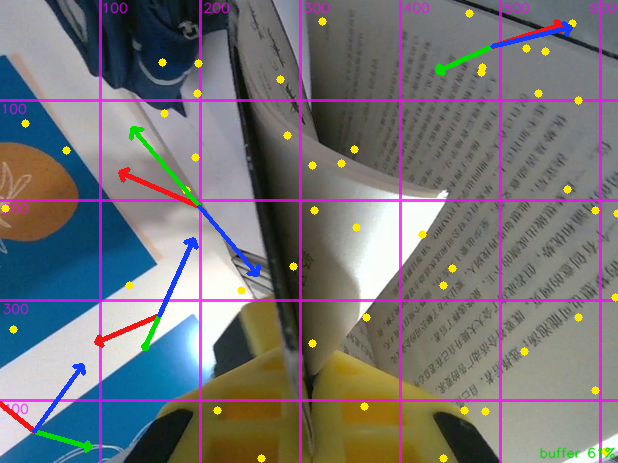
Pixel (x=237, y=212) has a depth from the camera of 566 millimeters.
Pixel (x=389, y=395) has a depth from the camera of 70 millimeters.
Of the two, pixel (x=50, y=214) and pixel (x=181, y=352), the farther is pixel (x=181, y=352).
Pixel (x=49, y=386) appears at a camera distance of 643 millimeters.
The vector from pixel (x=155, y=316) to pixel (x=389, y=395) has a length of 738 millimeters.
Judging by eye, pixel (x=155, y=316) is 728 millimeters from the camera.
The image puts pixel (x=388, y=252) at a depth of 73 millimeters.
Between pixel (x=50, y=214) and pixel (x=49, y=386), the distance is 294 millimeters.
